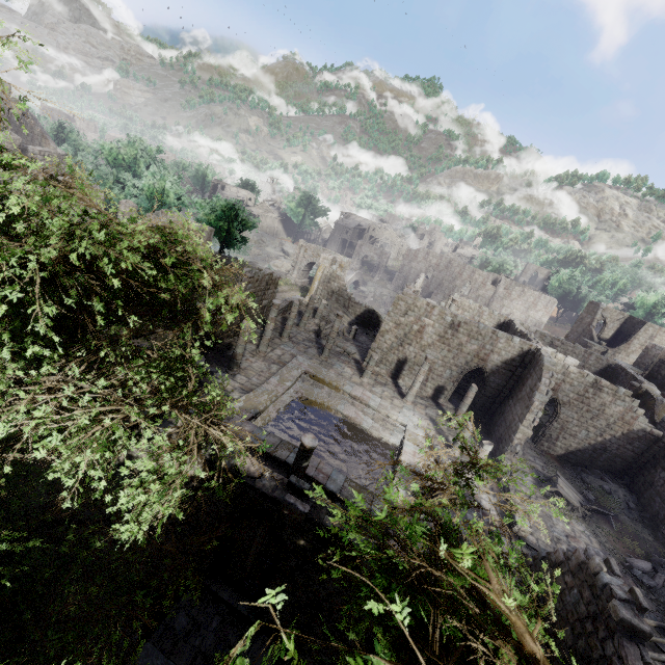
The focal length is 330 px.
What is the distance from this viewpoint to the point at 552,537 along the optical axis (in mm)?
16672

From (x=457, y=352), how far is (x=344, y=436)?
11719 millimetres

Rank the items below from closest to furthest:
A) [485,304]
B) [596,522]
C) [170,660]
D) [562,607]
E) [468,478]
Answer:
[468,478], [170,660], [562,607], [596,522], [485,304]

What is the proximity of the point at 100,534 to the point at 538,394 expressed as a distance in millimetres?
21137

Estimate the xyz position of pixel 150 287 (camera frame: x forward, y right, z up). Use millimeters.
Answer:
(7379, -4047, 1003)

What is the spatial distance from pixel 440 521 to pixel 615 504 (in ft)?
88.6

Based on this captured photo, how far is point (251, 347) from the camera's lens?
23297 millimetres

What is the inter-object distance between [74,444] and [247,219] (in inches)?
1655

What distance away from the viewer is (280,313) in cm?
3016

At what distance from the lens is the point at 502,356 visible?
24031mm

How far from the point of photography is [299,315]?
3266 cm

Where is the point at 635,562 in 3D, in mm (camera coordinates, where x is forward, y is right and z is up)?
(16672, 15187, -11540)

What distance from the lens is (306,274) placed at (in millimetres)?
49469

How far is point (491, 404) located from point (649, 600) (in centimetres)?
1216

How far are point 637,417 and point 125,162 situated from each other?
2432 inches

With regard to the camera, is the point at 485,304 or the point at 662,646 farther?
the point at 485,304

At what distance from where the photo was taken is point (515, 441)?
19.6 meters

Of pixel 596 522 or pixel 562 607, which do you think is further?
pixel 596 522

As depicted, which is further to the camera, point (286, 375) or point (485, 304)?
point (485, 304)

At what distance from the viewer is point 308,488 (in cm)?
802

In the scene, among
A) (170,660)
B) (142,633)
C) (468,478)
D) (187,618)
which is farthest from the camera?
(142,633)

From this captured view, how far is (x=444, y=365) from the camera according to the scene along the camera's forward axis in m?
25.5

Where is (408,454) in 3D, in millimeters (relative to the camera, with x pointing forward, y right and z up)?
(18047, 4145, -6627)
